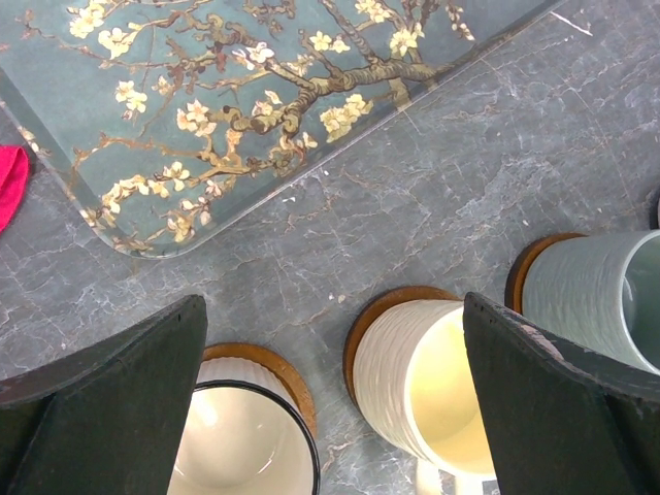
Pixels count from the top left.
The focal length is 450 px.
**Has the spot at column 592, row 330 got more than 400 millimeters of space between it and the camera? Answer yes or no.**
no

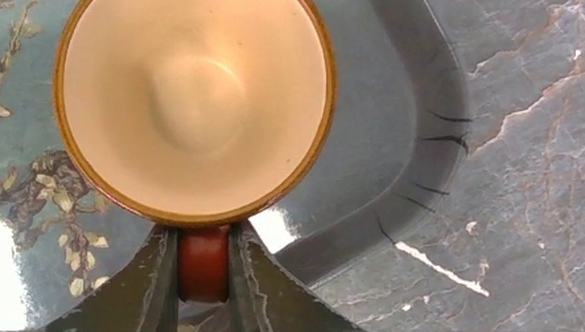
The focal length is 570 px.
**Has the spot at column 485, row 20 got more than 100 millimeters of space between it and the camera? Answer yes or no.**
yes

